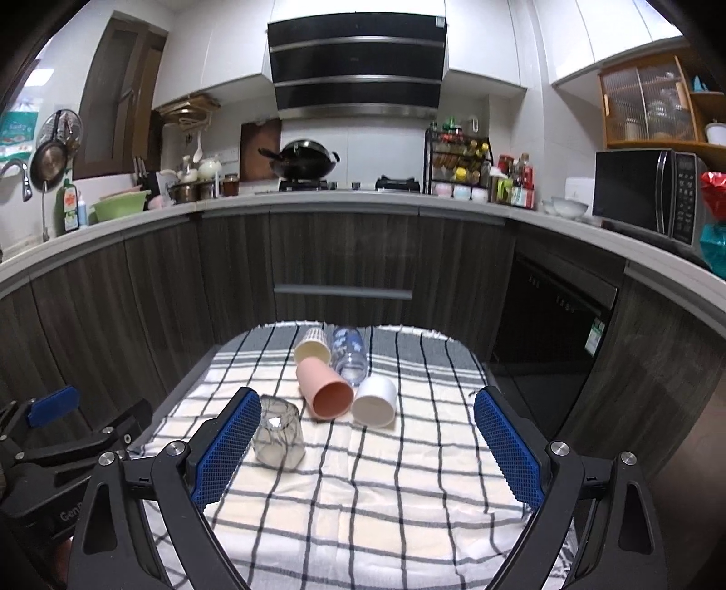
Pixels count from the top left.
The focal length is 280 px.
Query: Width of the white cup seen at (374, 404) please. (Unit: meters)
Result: 0.062 m
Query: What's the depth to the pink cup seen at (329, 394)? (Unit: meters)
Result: 0.437 m
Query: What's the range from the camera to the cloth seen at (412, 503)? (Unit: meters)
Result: 0.282 m
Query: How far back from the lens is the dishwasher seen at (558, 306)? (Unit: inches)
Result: 26.4 in
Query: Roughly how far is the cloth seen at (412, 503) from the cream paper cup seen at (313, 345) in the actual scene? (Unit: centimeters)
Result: 33.1 cm
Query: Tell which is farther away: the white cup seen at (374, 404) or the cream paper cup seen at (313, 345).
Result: the cream paper cup
